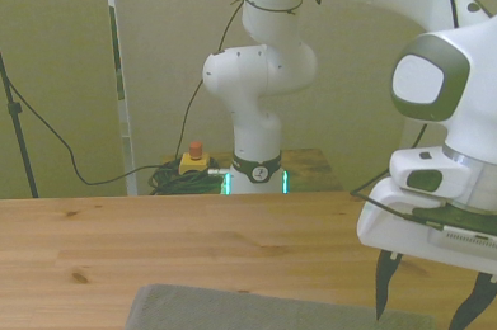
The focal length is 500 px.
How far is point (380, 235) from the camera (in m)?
0.553
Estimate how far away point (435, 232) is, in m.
0.536
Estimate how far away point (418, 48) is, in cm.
51.8
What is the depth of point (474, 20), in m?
0.596
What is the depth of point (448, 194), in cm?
49.8
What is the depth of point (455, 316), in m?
0.593
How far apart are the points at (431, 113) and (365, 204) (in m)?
0.115
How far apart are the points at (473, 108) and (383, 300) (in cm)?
23.4
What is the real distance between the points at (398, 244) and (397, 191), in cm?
6.6
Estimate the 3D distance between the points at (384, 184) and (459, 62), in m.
0.134
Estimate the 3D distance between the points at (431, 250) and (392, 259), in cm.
4.2
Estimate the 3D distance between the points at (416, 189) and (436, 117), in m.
0.077
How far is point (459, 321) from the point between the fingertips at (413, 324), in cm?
5.0
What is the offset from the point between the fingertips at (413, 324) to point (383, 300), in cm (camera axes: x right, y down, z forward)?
-4.3, -3.1, -1.4
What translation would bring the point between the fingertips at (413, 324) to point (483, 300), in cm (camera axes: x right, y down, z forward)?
5.6, -3.6, -4.8
